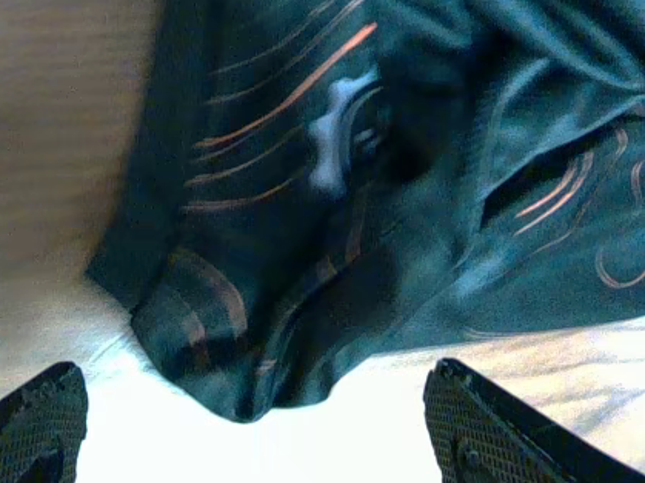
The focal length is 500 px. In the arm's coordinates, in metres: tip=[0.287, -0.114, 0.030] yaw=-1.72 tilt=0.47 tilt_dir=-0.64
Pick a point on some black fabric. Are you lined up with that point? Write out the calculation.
Black fabric: pixel (536, 208)
Spot straight below the gripper: (222, 333)
Error right in the picture ≈ 0.090 m
Error up in the picture ≈ 0.033 m
Picture right, in the arm's axes = (cos(yaw), sin(yaw)) = (cos(-1.72), sin(-1.72)) = (-0.149, -0.989)
Picture up, in the arm's axes = (-sin(yaw), cos(yaw)) = (0.989, -0.149)
Move = error right × picture right + error up × picture up = 0.090 × (-0.149, -0.989) + 0.033 × (0.989, -0.149) = (0.019, -0.094) m
Goal = tip + move = (0.287, -0.114) + (0.019, -0.094) = (0.306, -0.208) m
Length of the move = √(0.019² + (-0.094)²) = 0.096 m
Lined up (within 0.02 m)? 0.096 ≥ 0.02, so no
